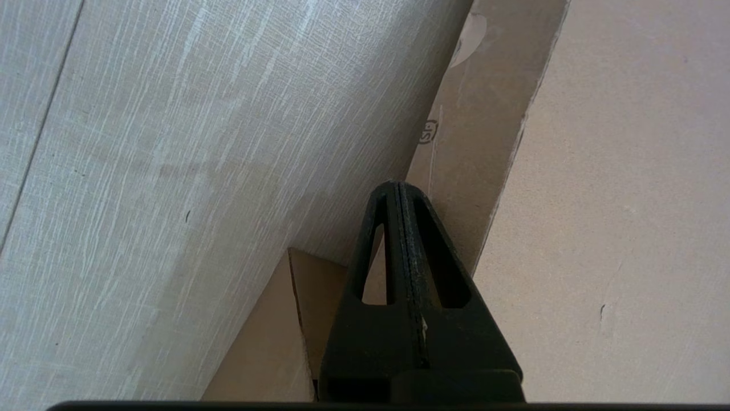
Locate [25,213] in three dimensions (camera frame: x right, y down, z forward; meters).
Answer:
(-0.200, 0.001, 0.216)

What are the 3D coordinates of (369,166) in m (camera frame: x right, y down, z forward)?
(0.003, -0.033, 0.275)

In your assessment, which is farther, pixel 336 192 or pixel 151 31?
pixel 336 192

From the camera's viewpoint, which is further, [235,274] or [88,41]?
[235,274]

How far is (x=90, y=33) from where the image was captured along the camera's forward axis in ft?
0.625

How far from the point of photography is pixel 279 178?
260 mm

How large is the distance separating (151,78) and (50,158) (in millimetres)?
73

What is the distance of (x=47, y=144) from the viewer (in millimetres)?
205

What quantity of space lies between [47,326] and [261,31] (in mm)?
244

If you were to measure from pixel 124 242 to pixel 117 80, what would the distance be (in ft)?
0.341

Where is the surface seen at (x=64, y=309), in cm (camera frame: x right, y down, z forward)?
(-20.4, 6.7, 24.8)

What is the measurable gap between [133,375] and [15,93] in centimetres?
20.9

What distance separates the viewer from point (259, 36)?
22.3 centimetres

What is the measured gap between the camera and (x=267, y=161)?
253 millimetres

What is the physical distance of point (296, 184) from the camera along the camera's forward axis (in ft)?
0.871

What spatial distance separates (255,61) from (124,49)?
7.0cm

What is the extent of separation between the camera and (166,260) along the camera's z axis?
10.03 inches

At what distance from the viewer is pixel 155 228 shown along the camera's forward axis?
246 millimetres

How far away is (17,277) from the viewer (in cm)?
22.9

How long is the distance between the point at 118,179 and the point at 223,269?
90mm
